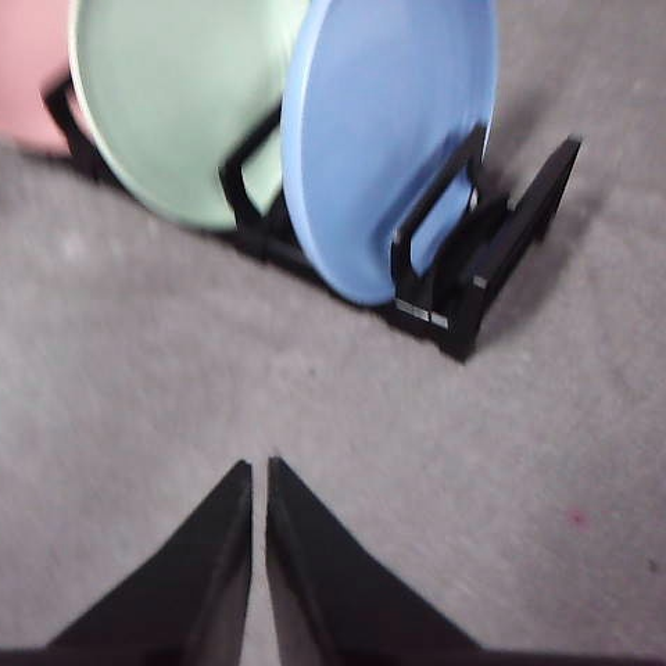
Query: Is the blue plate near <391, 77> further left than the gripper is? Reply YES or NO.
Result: NO.
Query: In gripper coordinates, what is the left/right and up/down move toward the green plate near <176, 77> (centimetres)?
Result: It's 5.3 cm to the left and 7.9 cm up.
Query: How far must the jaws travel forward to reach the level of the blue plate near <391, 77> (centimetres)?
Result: 26.3 cm ahead.
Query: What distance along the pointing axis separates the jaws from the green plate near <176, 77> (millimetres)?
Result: 343 mm from the fingertips.
